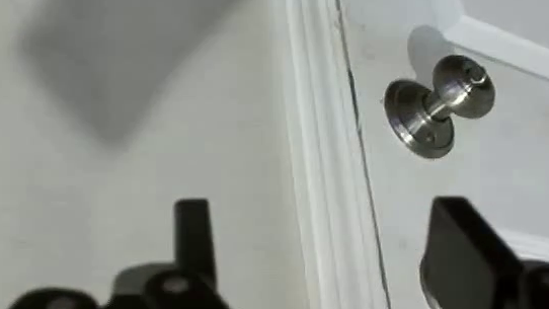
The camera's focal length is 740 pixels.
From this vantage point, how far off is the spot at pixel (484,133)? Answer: 65.7cm.
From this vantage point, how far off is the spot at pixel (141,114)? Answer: 45.2cm.
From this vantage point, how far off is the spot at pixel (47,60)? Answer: 43.0cm.
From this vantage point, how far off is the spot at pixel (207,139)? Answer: 47.5cm.
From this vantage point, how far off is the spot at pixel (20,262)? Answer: 36.7cm.
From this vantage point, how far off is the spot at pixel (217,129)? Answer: 48.4cm.
